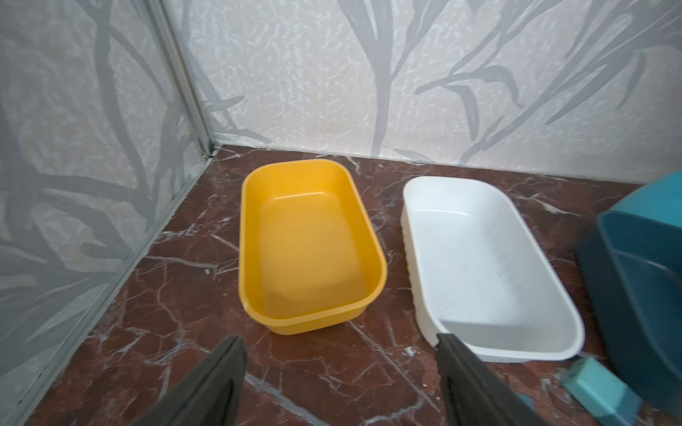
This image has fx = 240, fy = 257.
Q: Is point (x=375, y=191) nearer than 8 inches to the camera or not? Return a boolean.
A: false
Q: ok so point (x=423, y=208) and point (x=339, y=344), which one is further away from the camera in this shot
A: point (x=423, y=208)
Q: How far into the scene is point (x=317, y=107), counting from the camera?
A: 19.6 inches
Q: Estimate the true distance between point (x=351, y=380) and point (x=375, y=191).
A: 11.5 inches
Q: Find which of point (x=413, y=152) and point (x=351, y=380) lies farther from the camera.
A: point (x=413, y=152)
